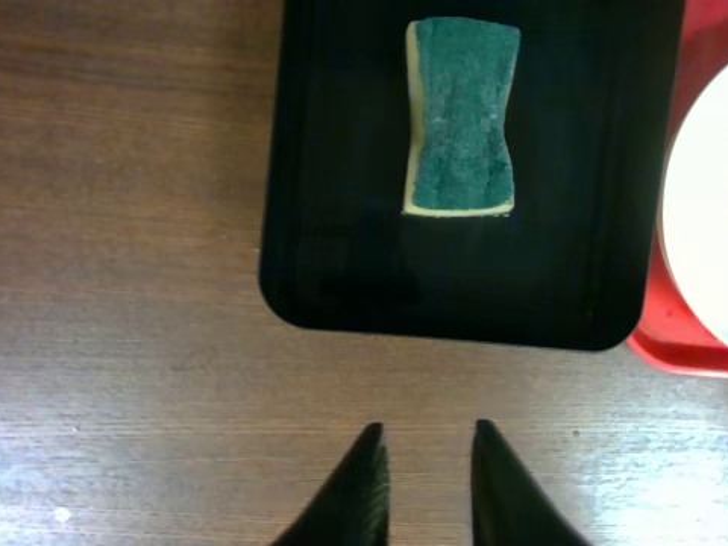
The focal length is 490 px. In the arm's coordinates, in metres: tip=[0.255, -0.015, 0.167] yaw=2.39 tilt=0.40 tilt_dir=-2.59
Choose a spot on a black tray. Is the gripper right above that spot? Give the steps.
Black tray: at (528, 279)
Where the gripper would land: (395, 313)
Offset right in the image ≈ 0.075 m
Offset up in the image ≈ 0.018 m
Image right, in the arm's axes = (cos(yaw), sin(yaw)) = (cos(2.39), sin(2.39)) = (-0.731, 0.683)
Image up, in the arm's axes = (-sin(yaw), cos(yaw)) = (-0.683, -0.731)
Move = offset right × image right + offset up × image up = 0.075 × (-0.731, 0.683) + 0.018 × (-0.683, -0.731) = (-0.067, 0.038) m
New position = tip + move = (0.255, -0.015) + (-0.067, 0.038) = (0.188, 0.023) m
Distance to move = √((-0.067)² + 0.038²) = 0.077 m
Lined up (within 0.02 m)? 0.077 ≥ 0.02, so no
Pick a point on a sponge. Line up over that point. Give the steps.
Sponge: at (460, 50)
Where the gripper would land: (395, 313)
Offset right in the image ≈ 0.028 m
Offset up in the image ≈ 0.129 m
Image right, in the arm's axes = (cos(yaw), sin(yaw)) = (cos(2.39), sin(2.39)) = (-0.731, 0.683)
Image up, in the arm's axes = (-sin(yaw), cos(yaw)) = (-0.683, -0.731)
Move = offset right × image right + offset up × image up = 0.028 × (-0.731, 0.683) + 0.129 × (-0.683, -0.731) = (-0.109, -0.075) m
New position = tip + move = (0.255, -0.015) + (-0.109, -0.075) = (0.146, -0.090) m
Distance to move = √((-0.109)² + (-0.075)²) = 0.132 m
Lined up to begin with (within 0.02 m)? 0.132 ≥ 0.02, so no
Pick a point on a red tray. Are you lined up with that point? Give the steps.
Red tray: at (727, 25)
Where the gripper would land: (395, 313)
Offset right in the image ≈ 0.189 m
Offset up in the image ≈ 0.164 m
Image right, in the arm's axes = (cos(yaw), sin(yaw)) = (cos(2.39), sin(2.39)) = (-0.731, 0.683)
Image up, in the arm's axes = (-sin(yaw), cos(yaw)) = (-0.683, -0.731)
Move = offset right × image right + offset up × image up = 0.189 × (-0.731, 0.683) + 0.164 × (-0.683, -0.731) = (-0.250, 0.009) m
New position = tip + move = (0.255, -0.015) + (-0.250, 0.009) = (0.005, -0.006) m
Distance to move = √((-0.250)² + 0.009²) = 0.250 m
Lined up (within 0.02 m)? 0.250 ≥ 0.02, so no
